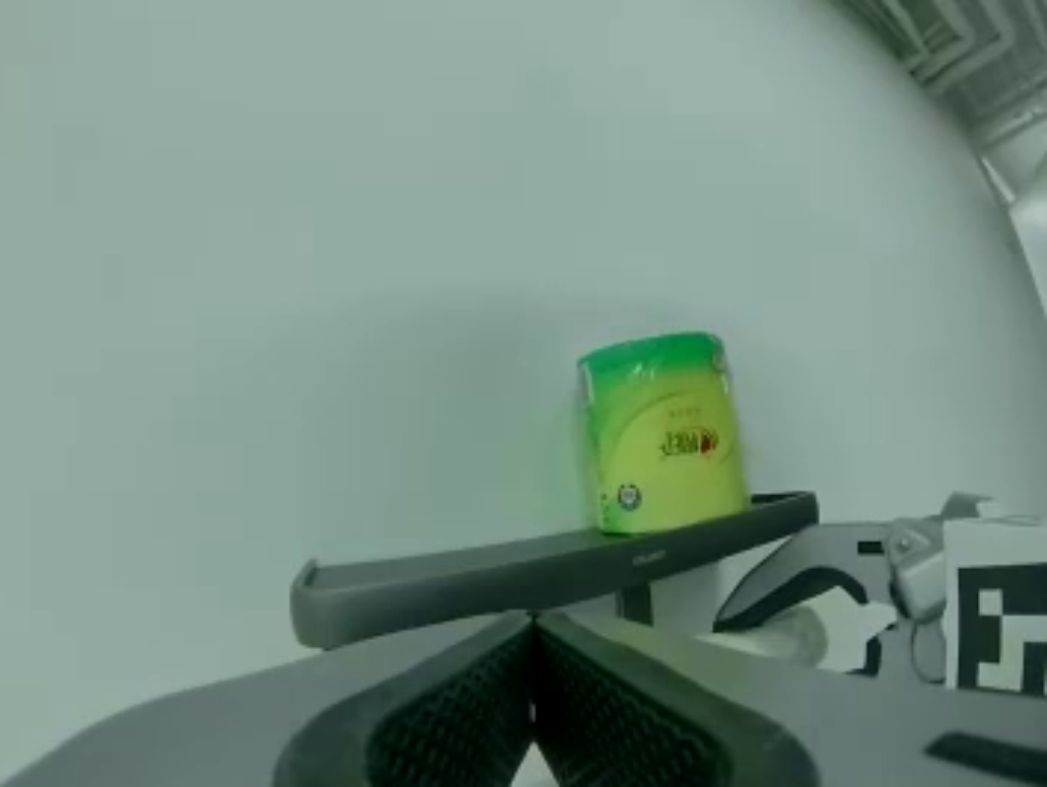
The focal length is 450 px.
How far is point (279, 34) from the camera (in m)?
0.268
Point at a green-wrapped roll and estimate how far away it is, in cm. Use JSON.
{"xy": [661, 430], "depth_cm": 22.7}
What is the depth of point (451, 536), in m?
0.249
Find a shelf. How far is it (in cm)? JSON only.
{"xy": [530, 581], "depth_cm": 16.5}
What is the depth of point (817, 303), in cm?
44.5
